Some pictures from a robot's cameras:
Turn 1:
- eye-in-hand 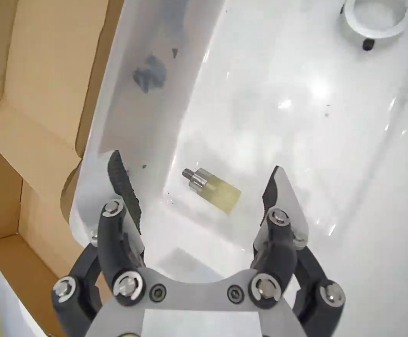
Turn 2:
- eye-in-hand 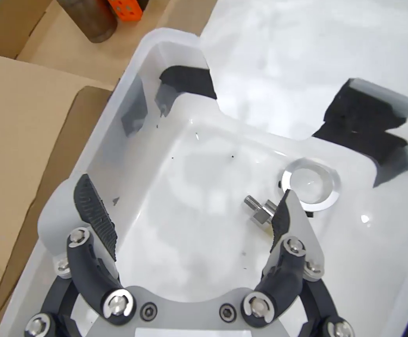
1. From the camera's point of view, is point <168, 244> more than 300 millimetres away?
no
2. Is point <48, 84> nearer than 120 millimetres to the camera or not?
no
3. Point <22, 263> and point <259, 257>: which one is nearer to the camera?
point <22, 263>
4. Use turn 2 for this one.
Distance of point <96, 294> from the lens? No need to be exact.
58 millimetres
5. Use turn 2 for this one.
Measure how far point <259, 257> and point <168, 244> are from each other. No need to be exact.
91 millimetres
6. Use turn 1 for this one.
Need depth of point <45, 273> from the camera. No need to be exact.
306 millimetres
